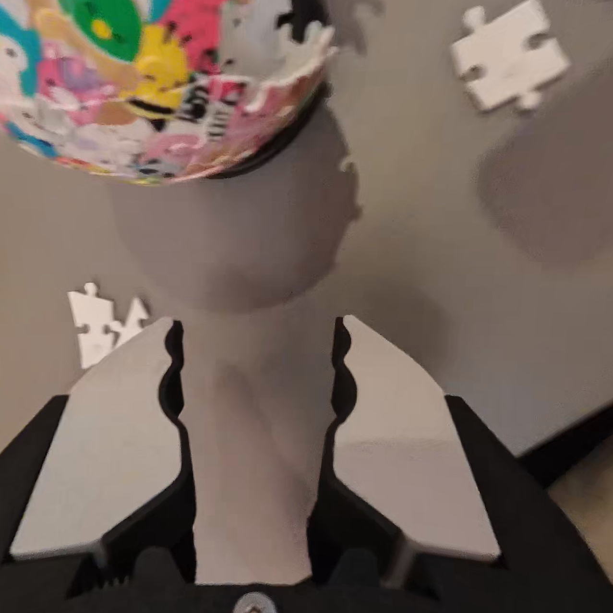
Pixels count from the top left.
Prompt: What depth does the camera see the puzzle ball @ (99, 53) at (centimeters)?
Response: about 7.5 centimeters

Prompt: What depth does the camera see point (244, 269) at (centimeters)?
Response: about 17.5 centimeters

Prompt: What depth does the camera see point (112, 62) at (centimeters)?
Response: about 7.7 centimeters

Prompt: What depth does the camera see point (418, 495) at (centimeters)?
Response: about 6.8 centimeters

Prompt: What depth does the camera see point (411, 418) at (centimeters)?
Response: about 8.5 centimeters

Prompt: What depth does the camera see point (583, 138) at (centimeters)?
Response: about 15.4 centimeters

